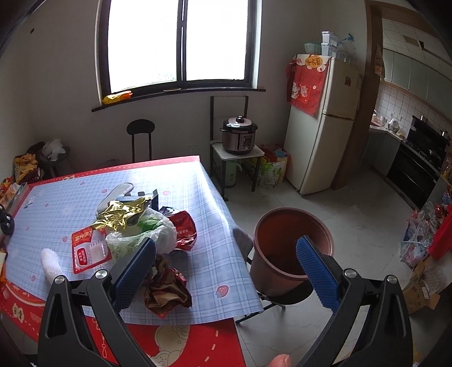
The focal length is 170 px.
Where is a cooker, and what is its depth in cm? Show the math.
Position in the image: (239, 135)
Edges: (221, 132), (254, 137)
Span in the image = √((254 - 221)² + (137 - 132)²) = 33 px
Physical span ≈ 26.4 cm
Depth = focal length × physical span / span in the image = 170 × 26.4 / 33 = 136.0 cm
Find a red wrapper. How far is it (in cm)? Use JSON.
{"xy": [185, 229], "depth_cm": 39.3}
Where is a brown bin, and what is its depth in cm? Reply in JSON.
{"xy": [285, 248], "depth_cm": 62.9}
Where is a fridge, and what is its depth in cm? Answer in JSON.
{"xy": [322, 124], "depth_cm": 120.9}
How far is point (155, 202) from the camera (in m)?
0.433
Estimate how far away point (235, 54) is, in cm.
133.1
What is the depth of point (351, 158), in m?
1.564
